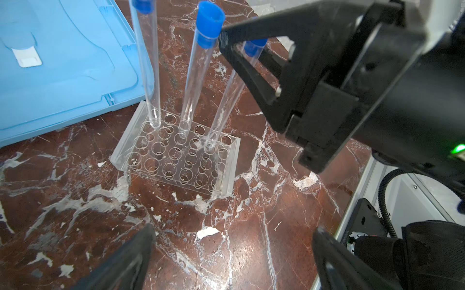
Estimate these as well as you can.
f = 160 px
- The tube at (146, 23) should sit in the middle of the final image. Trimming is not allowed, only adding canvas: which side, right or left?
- left
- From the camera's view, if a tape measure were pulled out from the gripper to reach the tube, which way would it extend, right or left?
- left
